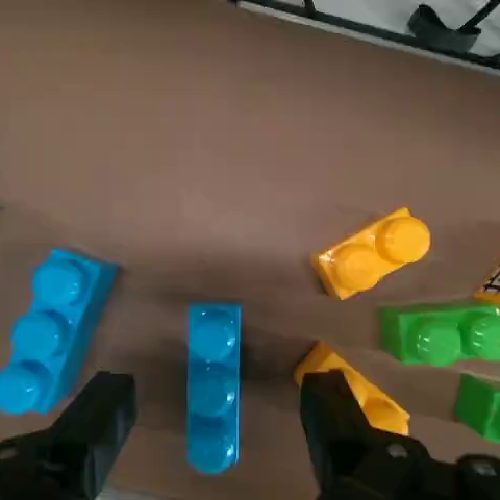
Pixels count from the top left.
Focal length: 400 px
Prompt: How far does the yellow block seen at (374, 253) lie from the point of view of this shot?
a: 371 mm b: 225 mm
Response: b: 225 mm

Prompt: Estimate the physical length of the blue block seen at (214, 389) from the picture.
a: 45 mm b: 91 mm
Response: b: 91 mm

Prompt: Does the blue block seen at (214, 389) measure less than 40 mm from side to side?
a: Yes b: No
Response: a: Yes

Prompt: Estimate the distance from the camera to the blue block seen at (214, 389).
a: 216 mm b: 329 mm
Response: a: 216 mm

